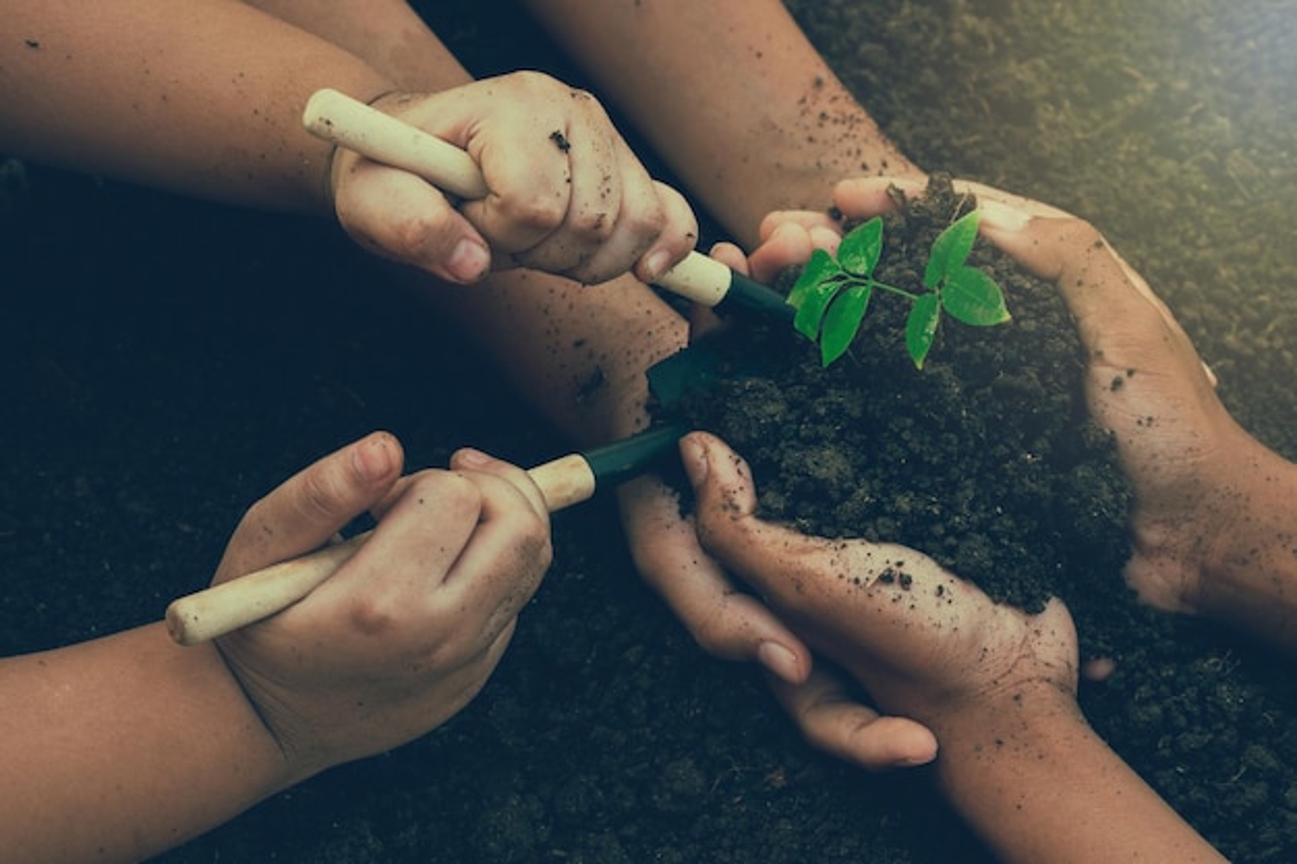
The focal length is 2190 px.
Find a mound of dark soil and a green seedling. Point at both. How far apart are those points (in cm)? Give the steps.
Mound of dark soil: at (937, 436), depth ≈ 83.1 cm
Green seedling: at (856, 284), depth ≈ 82.5 cm
Gap in the image plane ≈ 6.5 cm
Depth gap = 83.1 − 82.5 = 0.6 cm
Total distance = √(gap in the image plane² + depth gap²) = √(6.5² + 0.6²) = 6.5 cm
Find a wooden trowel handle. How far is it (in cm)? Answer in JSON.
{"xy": [328, 560], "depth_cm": 75.0}
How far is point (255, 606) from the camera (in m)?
0.73
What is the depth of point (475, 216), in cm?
75.2
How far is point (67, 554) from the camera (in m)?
0.90
